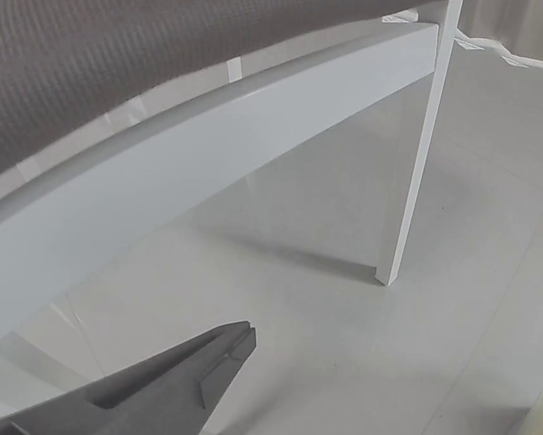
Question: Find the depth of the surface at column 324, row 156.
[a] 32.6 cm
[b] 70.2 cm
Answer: [b] 70.2 cm

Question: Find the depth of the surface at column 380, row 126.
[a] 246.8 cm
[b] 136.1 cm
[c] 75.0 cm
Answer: [c] 75.0 cm

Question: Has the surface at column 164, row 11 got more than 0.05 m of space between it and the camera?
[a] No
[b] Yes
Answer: [b] Yes

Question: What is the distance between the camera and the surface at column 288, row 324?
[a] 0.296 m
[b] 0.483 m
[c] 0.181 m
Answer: [b] 0.483 m

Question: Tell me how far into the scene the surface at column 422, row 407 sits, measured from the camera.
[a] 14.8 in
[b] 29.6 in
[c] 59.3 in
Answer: [a] 14.8 in

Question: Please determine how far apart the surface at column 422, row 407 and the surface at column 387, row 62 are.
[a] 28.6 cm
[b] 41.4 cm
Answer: [b] 41.4 cm

